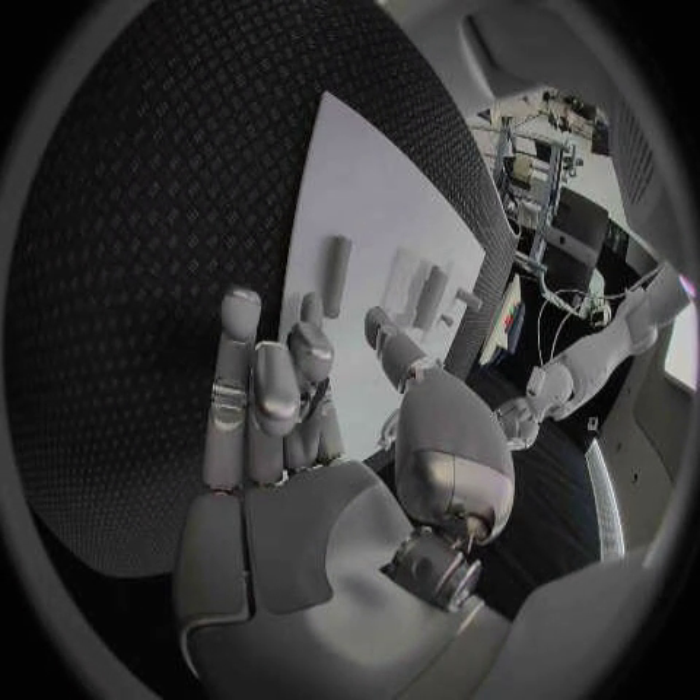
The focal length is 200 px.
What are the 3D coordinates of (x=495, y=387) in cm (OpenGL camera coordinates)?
(151.7, -31.3, -160.3)

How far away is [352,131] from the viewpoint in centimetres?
10.7

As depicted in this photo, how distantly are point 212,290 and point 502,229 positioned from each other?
0.570 meters

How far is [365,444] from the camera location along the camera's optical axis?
0.331 metres

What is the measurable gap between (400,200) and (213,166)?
15.2 cm

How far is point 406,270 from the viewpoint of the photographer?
200 mm

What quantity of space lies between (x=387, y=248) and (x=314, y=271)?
0.077 metres

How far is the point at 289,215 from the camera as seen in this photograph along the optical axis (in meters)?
0.116

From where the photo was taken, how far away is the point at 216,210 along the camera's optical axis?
90mm

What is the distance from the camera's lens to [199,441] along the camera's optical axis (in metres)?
0.140

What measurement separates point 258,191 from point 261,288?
0.171 ft

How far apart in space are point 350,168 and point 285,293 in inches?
3.53

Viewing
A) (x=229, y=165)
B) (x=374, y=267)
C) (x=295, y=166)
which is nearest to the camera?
(x=229, y=165)

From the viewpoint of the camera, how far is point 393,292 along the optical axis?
20.3 centimetres

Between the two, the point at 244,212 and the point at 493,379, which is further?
the point at 493,379

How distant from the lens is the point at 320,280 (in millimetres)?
147

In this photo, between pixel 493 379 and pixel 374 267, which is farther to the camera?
pixel 493 379

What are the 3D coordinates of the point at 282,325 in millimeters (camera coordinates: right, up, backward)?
(-48, 14, -144)

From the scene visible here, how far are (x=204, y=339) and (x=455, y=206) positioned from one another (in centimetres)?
30.4

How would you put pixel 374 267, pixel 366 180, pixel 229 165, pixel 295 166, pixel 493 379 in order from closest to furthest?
pixel 229 165 < pixel 295 166 < pixel 366 180 < pixel 374 267 < pixel 493 379

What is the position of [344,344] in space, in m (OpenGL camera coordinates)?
(0.001, 0.003, -0.193)

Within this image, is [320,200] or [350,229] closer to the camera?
[320,200]

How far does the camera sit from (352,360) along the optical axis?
0.208 m
